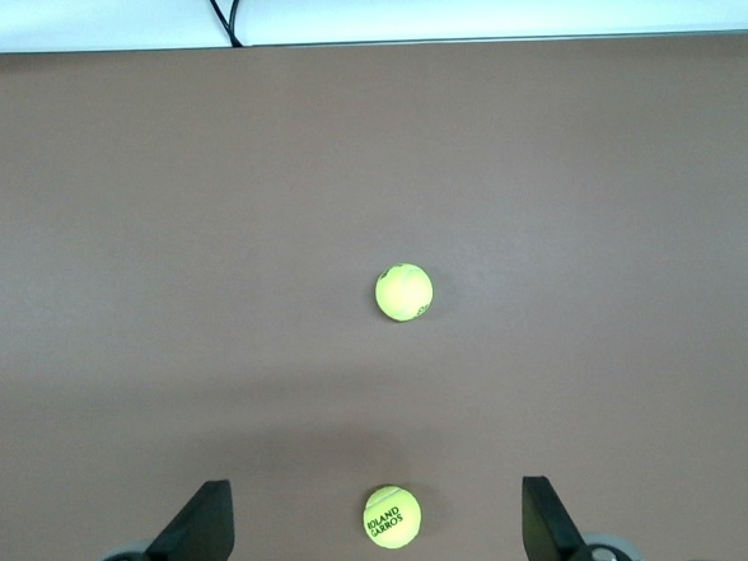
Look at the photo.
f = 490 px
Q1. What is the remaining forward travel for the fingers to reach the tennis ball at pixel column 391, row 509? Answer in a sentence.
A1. That'd be 0.370 m.

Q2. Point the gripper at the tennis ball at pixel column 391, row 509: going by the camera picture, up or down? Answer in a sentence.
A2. That's a move down.

